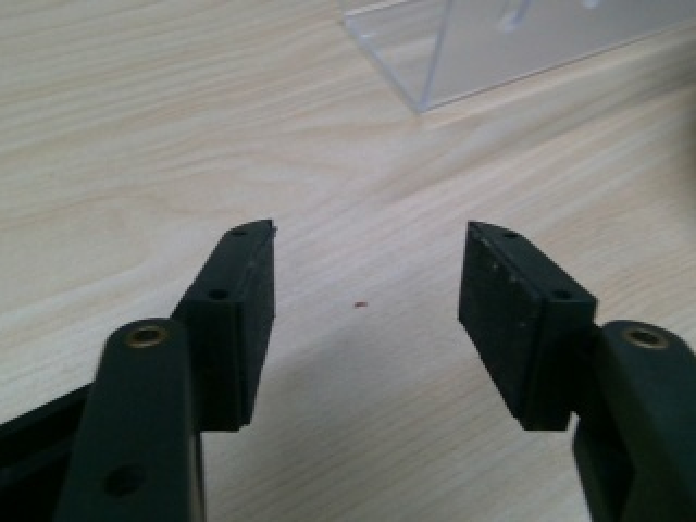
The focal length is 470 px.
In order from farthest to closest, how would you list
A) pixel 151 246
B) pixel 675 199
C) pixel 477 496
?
pixel 675 199
pixel 151 246
pixel 477 496

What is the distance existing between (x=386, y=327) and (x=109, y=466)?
9.0 cm

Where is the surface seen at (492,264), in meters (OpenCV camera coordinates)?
(0.028, 0.001, 0.091)

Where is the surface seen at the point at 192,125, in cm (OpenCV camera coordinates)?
(-5.4, -4.7, 16.3)

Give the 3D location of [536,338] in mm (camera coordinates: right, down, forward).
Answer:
(31, 13, 77)

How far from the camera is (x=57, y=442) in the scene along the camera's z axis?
0.06 meters

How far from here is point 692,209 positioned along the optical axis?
6.36 inches

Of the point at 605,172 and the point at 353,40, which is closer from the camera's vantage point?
the point at 605,172

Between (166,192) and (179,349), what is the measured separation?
0.309 ft

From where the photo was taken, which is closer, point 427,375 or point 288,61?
point 427,375

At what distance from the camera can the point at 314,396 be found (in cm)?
11.8

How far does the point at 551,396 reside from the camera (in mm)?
80

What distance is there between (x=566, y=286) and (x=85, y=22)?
207 mm

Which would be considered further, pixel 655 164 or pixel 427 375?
pixel 655 164

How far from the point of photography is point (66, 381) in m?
0.12

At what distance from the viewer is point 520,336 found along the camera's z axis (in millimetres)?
81

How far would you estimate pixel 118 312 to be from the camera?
0.13 metres

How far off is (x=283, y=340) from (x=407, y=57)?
129mm

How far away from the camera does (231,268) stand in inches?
3.25

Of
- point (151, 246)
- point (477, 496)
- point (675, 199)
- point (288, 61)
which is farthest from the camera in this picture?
point (288, 61)

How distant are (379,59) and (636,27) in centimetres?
11.1

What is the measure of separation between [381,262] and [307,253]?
0.072 ft

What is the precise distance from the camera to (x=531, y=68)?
187 millimetres
